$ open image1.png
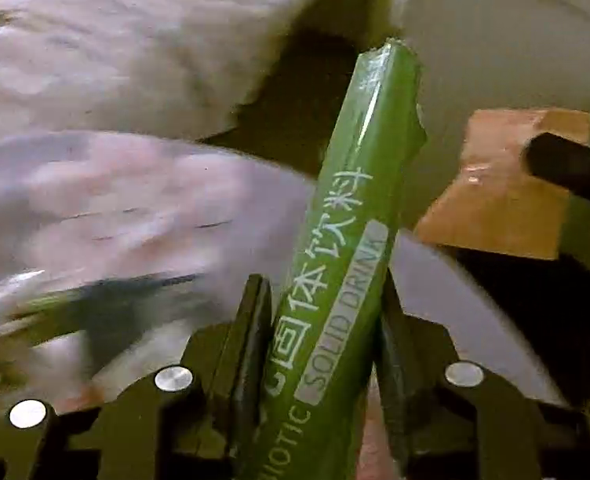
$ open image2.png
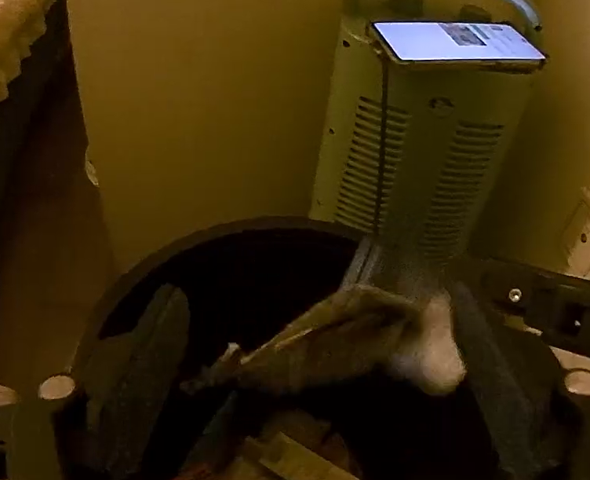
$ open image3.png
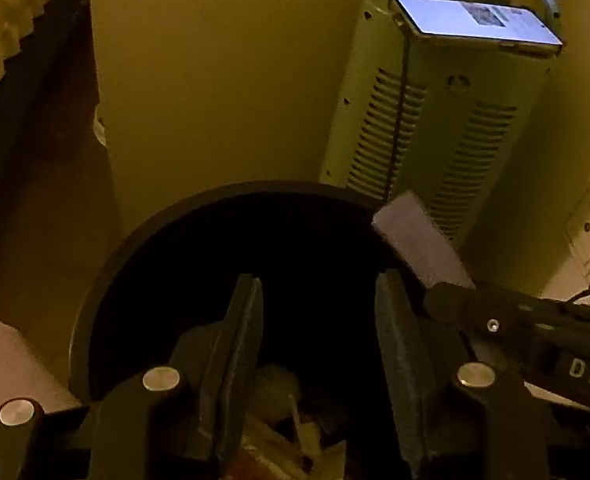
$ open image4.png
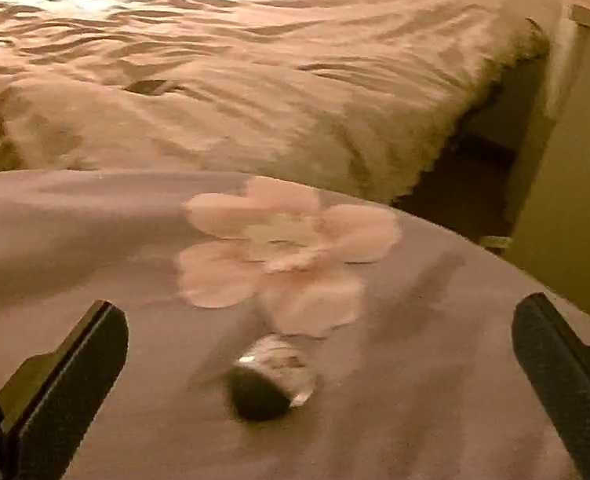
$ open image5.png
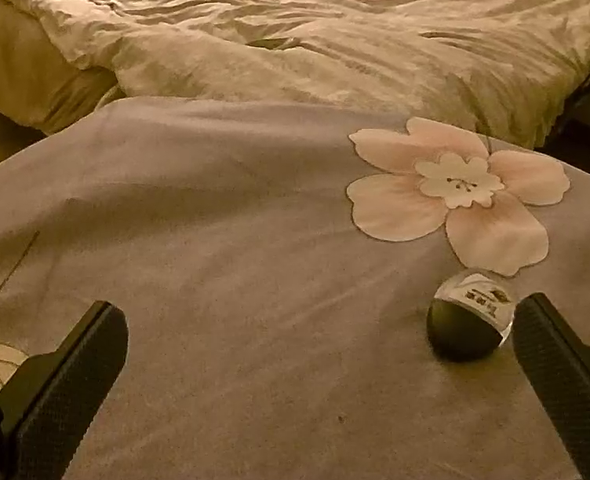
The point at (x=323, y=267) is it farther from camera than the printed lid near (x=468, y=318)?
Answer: yes
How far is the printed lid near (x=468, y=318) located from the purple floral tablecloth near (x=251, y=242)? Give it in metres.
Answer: 0.111 m
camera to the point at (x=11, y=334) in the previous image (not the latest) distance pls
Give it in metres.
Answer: 0.237 m
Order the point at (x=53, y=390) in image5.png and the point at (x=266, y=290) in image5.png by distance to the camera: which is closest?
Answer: the point at (x=53, y=390) in image5.png
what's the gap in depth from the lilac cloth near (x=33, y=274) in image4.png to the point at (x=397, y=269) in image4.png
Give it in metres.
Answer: 0.059 m
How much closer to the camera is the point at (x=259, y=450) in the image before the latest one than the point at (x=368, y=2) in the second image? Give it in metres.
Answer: 0.230 m
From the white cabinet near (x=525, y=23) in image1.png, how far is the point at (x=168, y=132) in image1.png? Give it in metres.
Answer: 0.538 m
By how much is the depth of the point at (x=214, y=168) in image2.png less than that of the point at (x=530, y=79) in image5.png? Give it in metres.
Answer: 0.145 m
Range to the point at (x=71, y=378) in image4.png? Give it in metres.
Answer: 0.089 m
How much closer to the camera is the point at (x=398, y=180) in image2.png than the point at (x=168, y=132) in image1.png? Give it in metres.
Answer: 0.124 m
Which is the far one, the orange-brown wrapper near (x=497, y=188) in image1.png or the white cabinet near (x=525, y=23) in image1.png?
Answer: the white cabinet
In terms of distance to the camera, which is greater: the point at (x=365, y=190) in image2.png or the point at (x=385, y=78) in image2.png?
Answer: the point at (x=365, y=190) in image2.png
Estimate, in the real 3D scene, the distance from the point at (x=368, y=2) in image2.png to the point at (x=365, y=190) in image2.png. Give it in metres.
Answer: 0.199 m
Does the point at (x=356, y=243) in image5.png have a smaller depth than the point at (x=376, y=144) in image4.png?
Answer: yes
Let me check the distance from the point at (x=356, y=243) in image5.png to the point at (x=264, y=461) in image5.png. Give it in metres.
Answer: 0.128 m
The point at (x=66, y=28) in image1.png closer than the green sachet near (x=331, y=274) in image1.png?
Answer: no
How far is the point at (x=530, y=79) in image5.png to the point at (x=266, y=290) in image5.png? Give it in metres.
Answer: 0.808 m
